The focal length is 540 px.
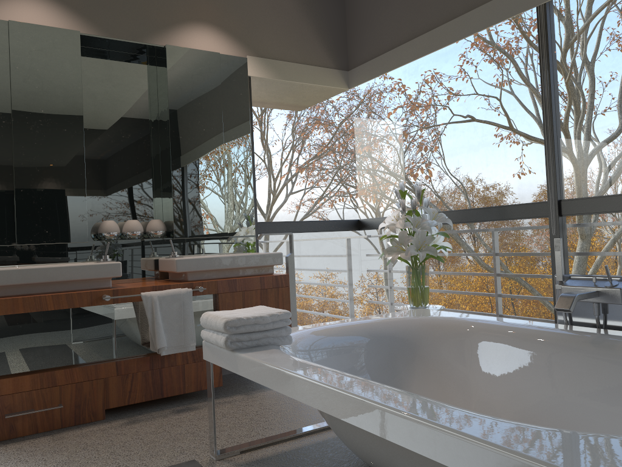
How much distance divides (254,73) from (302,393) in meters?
2.95

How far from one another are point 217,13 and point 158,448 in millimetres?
2959

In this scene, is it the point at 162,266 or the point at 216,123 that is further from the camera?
the point at 216,123

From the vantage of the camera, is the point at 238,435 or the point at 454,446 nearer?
the point at 454,446

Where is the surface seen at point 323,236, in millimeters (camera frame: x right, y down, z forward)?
(161, 105, 6981)

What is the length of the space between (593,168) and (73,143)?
154 inches

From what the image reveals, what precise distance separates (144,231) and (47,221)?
0.69 meters

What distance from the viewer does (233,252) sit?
3.90 meters

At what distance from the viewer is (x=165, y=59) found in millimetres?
3705

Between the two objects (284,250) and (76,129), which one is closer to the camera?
(76,129)

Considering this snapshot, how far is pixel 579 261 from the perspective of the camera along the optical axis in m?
14.2

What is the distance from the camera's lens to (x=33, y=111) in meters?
3.23

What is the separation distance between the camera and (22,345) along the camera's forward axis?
2.80m

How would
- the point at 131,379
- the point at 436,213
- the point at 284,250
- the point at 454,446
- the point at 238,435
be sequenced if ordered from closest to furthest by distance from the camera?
1. the point at 454,446
2. the point at 238,435
3. the point at 131,379
4. the point at 436,213
5. the point at 284,250

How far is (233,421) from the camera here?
2822mm

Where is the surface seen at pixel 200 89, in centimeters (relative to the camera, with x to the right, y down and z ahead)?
(-78, -98, 380)

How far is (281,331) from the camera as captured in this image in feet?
7.32

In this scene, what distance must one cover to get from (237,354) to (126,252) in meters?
1.72

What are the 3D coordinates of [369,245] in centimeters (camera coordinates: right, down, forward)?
(76, 22, 701)

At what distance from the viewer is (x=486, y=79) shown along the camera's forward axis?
5510 millimetres

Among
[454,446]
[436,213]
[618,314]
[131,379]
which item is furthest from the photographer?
[436,213]

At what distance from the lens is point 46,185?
3.25m

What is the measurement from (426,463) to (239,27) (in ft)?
11.1
